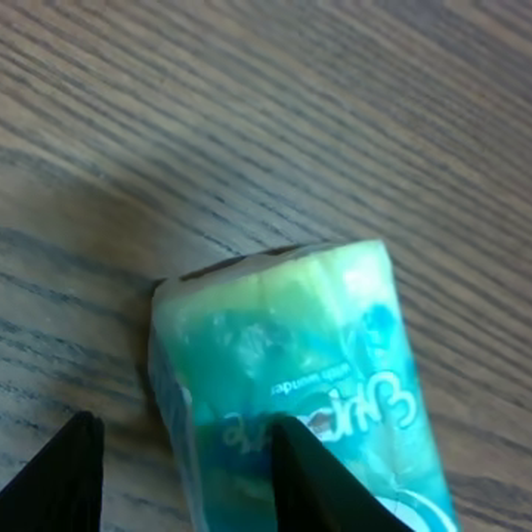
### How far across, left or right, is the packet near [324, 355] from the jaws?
Close to 2.4 cm to the right.

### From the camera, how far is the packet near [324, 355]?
That's 9.2 cm.

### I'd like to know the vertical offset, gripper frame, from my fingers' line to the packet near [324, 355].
Move 1.7 cm up.

